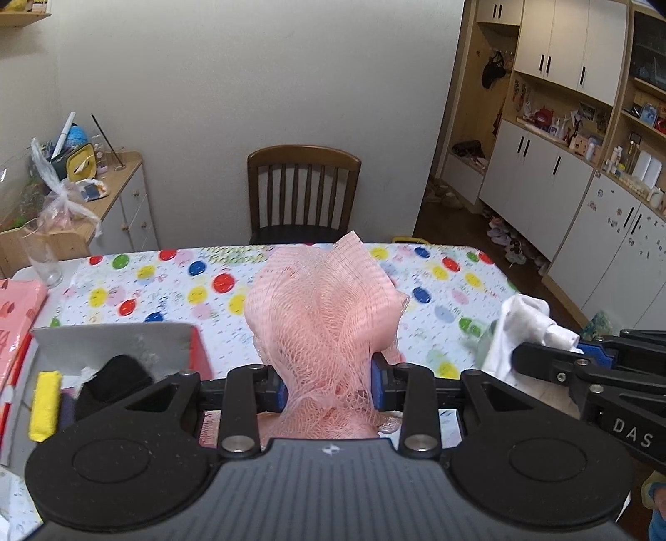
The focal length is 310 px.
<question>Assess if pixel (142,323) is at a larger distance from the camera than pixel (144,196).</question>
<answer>No.</answer>
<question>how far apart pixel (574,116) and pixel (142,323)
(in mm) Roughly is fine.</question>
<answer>2800</answer>
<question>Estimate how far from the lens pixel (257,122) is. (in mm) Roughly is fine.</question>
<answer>1045</answer>
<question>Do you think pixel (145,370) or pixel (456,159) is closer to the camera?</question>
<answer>pixel (145,370)</answer>
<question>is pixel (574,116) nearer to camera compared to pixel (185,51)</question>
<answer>No.</answer>
